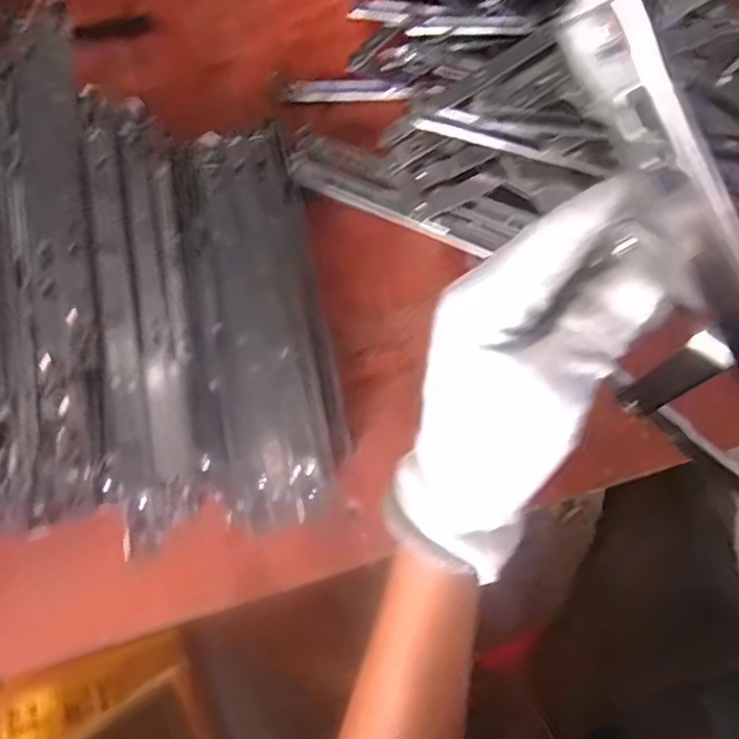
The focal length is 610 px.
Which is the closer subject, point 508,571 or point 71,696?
point 508,571

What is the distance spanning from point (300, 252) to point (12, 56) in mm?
241

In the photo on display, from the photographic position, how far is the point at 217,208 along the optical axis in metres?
0.47

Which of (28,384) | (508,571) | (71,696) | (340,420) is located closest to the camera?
(28,384)

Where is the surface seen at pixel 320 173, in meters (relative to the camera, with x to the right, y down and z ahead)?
(-0.040, -0.159, 0.494)

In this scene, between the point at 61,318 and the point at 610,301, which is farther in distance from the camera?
the point at 61,318

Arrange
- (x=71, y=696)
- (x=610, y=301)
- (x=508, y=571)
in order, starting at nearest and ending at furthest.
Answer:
(x=610, y=301) → (x=508, y=571) → (x=71, y=696)

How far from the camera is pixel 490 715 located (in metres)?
0.47

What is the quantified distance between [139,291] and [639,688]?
50.0cm

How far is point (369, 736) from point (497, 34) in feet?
1.73

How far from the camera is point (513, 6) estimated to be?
52.8 cm

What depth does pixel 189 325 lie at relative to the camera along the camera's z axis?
44.4cm

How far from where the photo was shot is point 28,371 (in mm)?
381

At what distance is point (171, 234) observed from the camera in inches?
18.03

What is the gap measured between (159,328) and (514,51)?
372 millimetres

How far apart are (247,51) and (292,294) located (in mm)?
284

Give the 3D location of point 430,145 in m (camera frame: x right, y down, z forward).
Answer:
(0.048, -0.175, 0.476)

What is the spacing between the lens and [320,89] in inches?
21.39

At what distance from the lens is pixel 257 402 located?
42.0 cm

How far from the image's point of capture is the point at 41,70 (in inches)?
17.21

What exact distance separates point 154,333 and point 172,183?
13.0 cm

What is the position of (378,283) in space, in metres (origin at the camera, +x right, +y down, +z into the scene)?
(0.007, -0.067, 0.474)

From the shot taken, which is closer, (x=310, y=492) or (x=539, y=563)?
(x=310, y=492)
